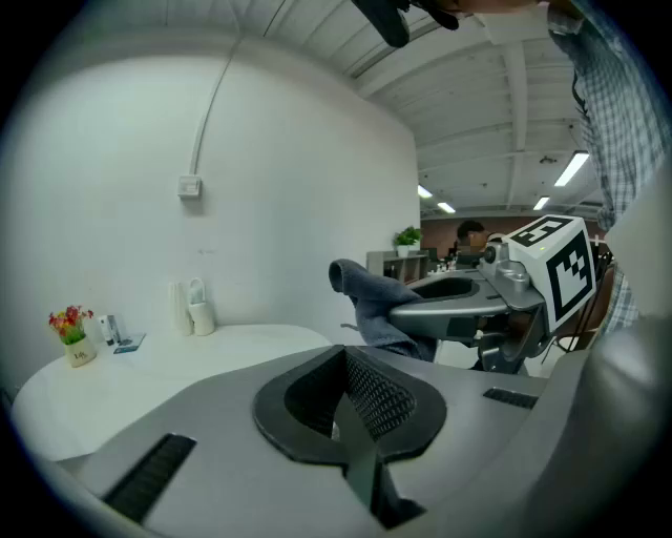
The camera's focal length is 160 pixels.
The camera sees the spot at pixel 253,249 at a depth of 68.5 cm.
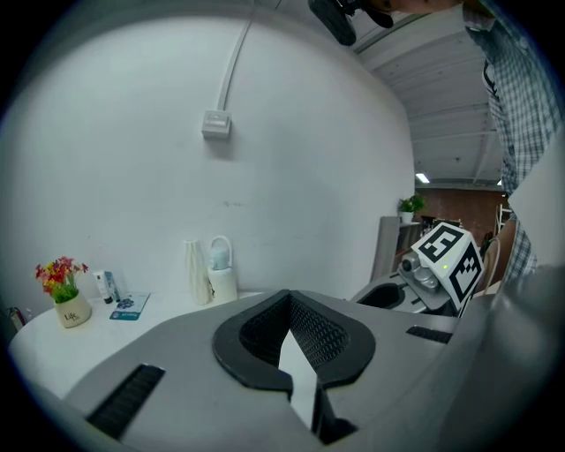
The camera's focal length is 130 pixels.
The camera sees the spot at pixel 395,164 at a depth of 90.2 cm.
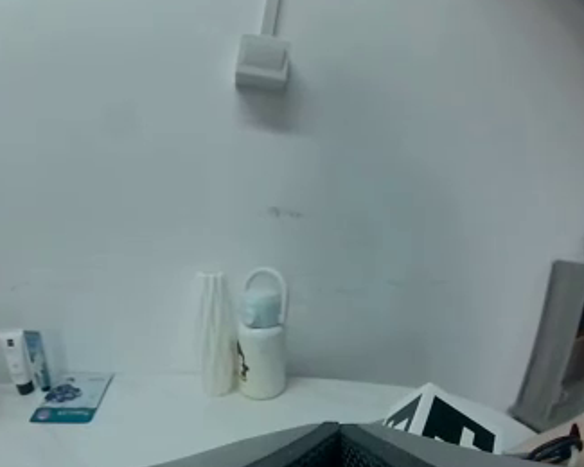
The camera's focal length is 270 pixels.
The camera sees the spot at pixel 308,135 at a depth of 52.5 cm.
